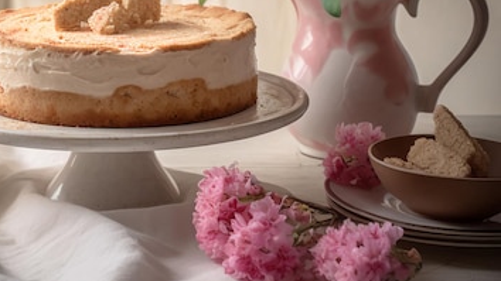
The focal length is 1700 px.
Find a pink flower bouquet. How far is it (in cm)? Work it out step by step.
Location: (297, 242)
Edges: (196, 205), (408, 278)
Apparent span = sqrt((408 - 196)**2 + (278 - 205)**2) = 224 px
Real span ~ 15.5 cm
Depth = focal length * real span / apparent span = 1700 * 15.5 / 224 = 117.6 cm
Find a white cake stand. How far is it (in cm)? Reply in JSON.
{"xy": [118, 150], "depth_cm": 125.9}
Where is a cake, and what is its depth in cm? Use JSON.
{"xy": [116, 60], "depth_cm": 129.1}
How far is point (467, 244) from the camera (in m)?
1.219
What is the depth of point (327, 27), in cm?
147.2
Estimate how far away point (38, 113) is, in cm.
131.7
